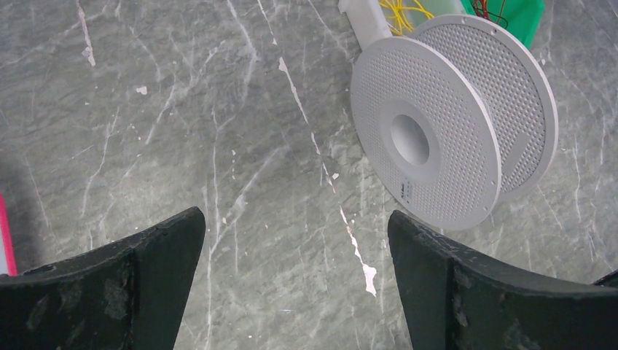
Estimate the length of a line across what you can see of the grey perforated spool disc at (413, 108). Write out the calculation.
Physical size ≈ 18.5 cm
Edges: (377, 40), (475, 224)
Apparent size = sqrt((475 - 377)^2 + (224 - 40)^2) = 208 px
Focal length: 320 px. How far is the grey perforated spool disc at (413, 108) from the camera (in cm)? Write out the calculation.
Depth = focal length * physical size / apparent size = 320 * 18.5 / 208 = 28.5 cm
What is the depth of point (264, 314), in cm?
35.0
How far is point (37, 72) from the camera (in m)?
0.37
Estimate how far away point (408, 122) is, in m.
0.31
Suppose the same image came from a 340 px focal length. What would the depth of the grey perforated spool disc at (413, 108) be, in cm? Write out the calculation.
Depth = focal length * physical size / apparent size = 340 * 18.5 / 208 = 30.2 cm
